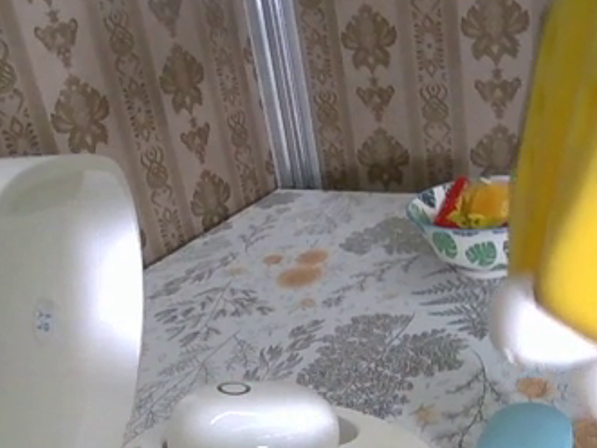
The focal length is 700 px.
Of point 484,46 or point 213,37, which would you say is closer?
point 484,46

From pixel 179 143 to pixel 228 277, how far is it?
186 mm

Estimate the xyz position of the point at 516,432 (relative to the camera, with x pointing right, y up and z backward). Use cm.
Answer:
(10.7, -10.3, -34.2)

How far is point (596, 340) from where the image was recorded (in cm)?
9.7

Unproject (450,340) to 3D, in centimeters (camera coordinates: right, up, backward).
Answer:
(10.3, -8.0, -47.9)

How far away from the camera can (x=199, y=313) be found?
1.916 feet

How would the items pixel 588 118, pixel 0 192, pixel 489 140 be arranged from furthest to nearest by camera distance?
pixel 489 140 > pixel 588 118 > pixel 0 192

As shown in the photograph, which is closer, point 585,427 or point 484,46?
point 585,427

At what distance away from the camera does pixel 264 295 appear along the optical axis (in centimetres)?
59.8

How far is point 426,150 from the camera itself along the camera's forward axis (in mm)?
814

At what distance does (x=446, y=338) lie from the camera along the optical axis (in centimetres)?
48.3

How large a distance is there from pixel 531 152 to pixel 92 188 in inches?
3.37

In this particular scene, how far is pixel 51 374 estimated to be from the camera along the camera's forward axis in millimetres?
69

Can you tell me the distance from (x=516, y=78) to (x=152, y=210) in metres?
0.392

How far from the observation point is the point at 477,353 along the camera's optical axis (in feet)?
1.507

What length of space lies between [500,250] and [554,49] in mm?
408

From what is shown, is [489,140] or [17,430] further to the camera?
[489,140]

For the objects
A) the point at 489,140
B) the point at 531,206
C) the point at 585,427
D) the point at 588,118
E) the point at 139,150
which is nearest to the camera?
the point at 588,118

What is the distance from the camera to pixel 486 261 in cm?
53.5

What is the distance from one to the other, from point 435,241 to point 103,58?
358 mm

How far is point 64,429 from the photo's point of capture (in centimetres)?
7.1

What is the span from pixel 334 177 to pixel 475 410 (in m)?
0.527

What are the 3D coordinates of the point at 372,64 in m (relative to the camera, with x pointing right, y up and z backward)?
(0.082, 0.177, -0.813)
